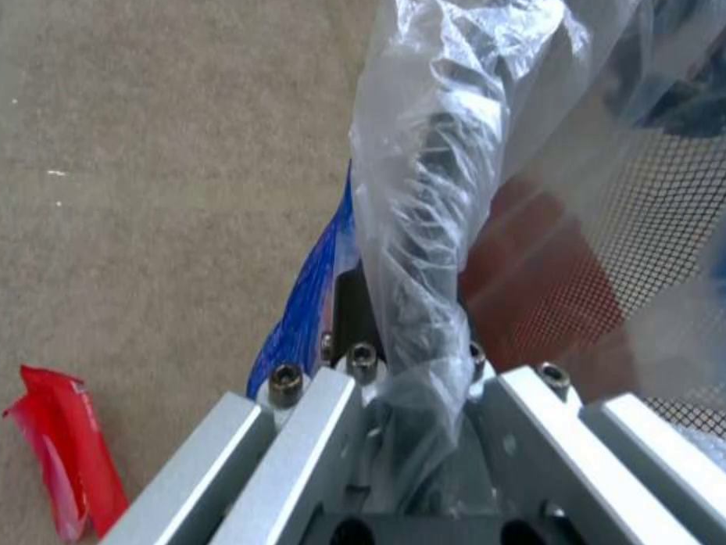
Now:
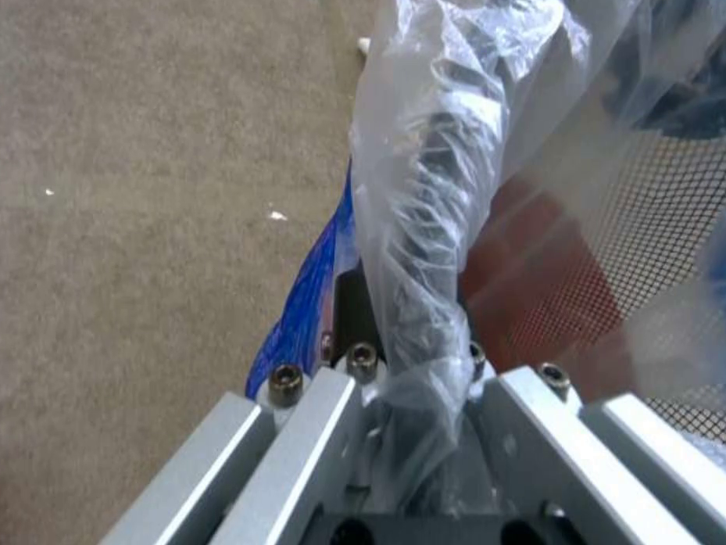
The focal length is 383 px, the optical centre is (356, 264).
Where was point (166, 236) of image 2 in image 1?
[221, 227]
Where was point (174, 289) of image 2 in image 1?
[232, 269]
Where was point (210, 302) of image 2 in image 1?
[261, 279]
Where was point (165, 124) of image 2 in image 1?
[212, 135]
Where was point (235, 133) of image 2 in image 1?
[269, 140]
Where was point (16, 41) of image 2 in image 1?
[88, 73]
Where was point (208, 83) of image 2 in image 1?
[243, 99]
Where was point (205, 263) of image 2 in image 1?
[254, 247]
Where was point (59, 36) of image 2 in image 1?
[120, 66]
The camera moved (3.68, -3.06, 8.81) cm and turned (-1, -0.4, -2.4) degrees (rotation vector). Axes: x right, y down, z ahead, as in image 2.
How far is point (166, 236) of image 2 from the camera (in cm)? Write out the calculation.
Same point in image 1: (221, 227)
Lens distortion: small, but non-square pixels can throw off triangulation
Estimated depth ≈ 42.6 cm
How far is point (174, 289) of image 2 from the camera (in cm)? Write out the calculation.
Same point in image 1: (232, 269)
Lens distortion: small
Corrected for the turn = (232, 269) rotated by (1, 0.4, 2.4) degrees = (235, 257)
Parallax in x = 235 - 174 = 61 px
Pixels from centre = 235 - 356 = -121 px
Depth = (focal length · move right - pixels from centre · move ahead) / parallax = (383 · 3.68 - (-121) · 8.81) / 61 = (1409.44 - (-1066.01)) / 61 = 2475.45 / 61 = 40.6 cm
